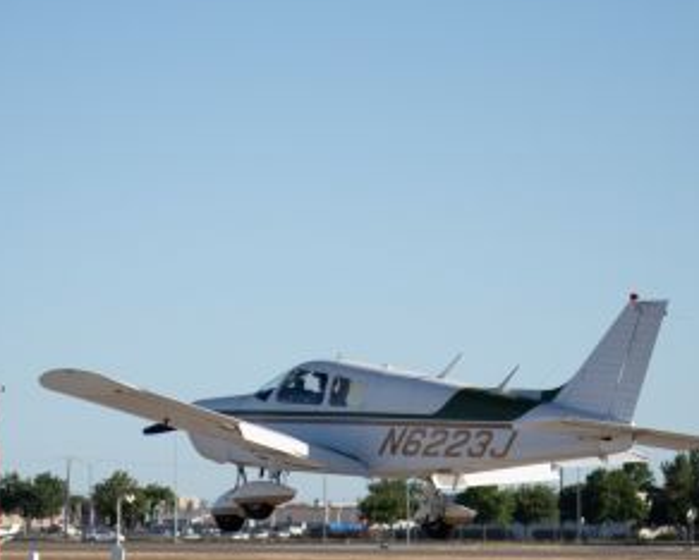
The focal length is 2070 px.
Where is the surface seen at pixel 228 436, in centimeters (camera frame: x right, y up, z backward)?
(-310, -402, -5312)

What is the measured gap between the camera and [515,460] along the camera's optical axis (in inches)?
2024

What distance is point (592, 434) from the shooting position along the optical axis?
165ft

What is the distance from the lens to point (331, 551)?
78454mm

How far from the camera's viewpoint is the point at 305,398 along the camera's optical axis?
53.8m

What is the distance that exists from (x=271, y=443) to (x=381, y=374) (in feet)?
11.1

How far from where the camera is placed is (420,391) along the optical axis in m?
52.4

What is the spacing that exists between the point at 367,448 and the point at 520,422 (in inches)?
174

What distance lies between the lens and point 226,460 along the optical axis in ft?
175

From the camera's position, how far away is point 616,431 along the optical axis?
50077mm

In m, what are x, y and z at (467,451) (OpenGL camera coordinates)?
(2.97, -4.30, -51.80)

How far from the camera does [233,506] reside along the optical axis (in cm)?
5186

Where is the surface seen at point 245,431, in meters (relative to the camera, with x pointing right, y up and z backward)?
(-2.64, -3.86, -52.56)

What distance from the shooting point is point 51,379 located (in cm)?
4977

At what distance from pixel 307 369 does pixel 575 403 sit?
7.52 m
